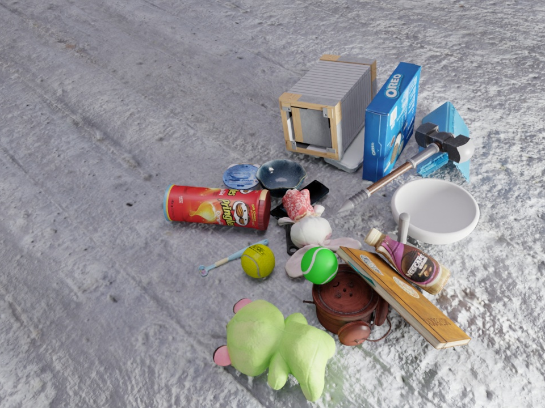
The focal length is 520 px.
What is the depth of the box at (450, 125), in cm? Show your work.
Endpoints: (447, 101), (467, 181)
Physical size ≈ 20.4 cm
Size in pixels = √((467 - 447)² + (181 - 101)²) = 82 px
Depth = focal length · physical size / size in pixels = 520 · 20.4 / 82 = 129.4 cm
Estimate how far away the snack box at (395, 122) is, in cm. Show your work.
Endpoints: (397, 66), (383, 177)
Physical size ≈ 26.3 cm
Size in pixels = √((397 - 383)² + (177 - 66)²) = 112 px
Depth = focal length · physical size / size in pixels = 520 · 26.3 / 112 = 122.1 cm
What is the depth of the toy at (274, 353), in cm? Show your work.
Endpoints: (226, 325), (326, 367)
Physical size ≈ 17.8 cm
Size in pixels = √((326 - 226)² + (367 - 325)²) = 108 px
Depth = focal length · physical size / size in pixels = 520 · 17.8 / 108 = 85.7 cm
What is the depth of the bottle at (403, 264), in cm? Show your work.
Endpoints: (366, 235), (445, 284)
Physical size ≈ 17.4 cm
Size in pixels = √((445 - 366)² + (284 - 235)²) = 93 px
Depth = focal length · physical size / size in pixels = 520 · 17.4 / 93 = 97.3 cm
